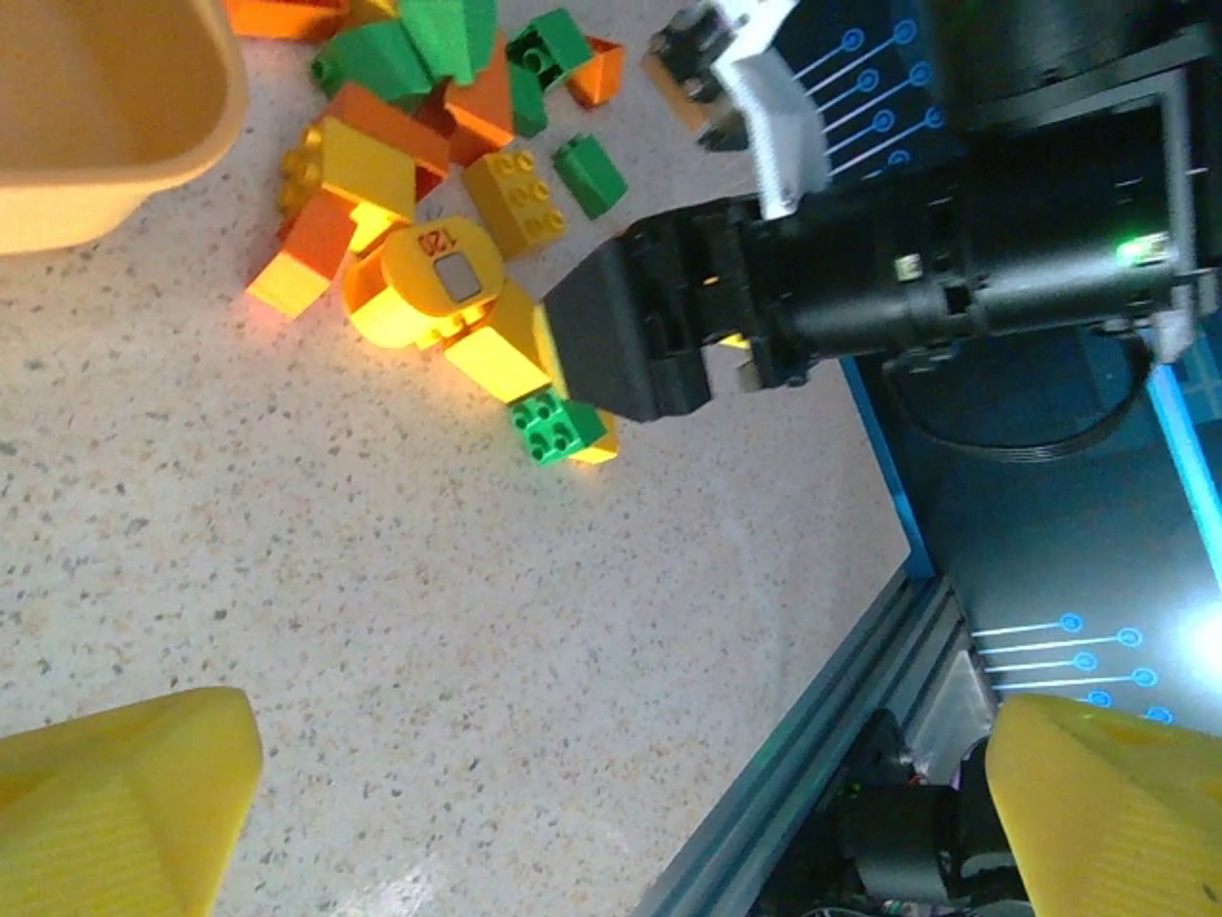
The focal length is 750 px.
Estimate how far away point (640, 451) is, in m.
0.411
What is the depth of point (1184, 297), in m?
0.192
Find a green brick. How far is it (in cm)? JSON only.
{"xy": [587, 170], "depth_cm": 42.0}
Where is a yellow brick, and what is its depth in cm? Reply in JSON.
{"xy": [506, 190], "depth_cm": 35.8}
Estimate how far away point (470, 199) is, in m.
0.365
